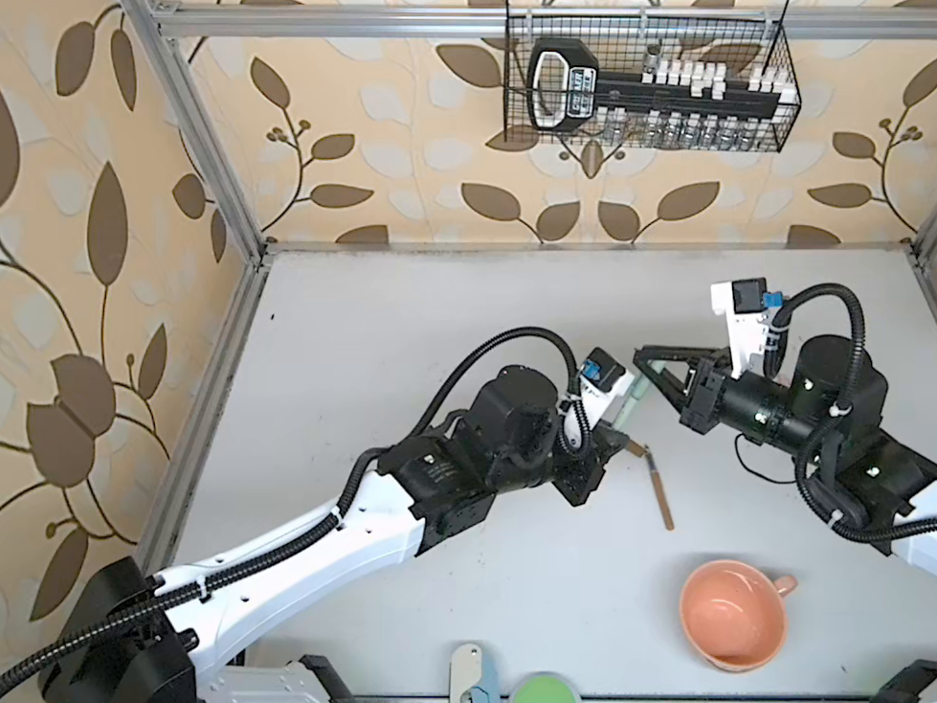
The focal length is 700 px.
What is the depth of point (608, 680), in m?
0.80
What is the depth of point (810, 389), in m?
0.57
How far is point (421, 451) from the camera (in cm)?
58.1
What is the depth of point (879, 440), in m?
0.61
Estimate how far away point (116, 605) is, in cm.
42.2
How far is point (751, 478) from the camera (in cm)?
67.7
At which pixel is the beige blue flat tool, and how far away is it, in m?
(475, 692), 0.758 m
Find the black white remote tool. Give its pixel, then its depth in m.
(566, 86), 0.844 m
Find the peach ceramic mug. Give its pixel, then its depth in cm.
(737, 612), 83.2 cm
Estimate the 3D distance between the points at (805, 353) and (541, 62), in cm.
45.9
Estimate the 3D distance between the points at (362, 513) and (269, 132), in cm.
77.1
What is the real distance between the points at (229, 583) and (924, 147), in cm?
111.3
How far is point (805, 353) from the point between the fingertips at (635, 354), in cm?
18.7
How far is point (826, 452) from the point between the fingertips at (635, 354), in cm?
21.2
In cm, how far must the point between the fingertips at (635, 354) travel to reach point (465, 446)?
21.6
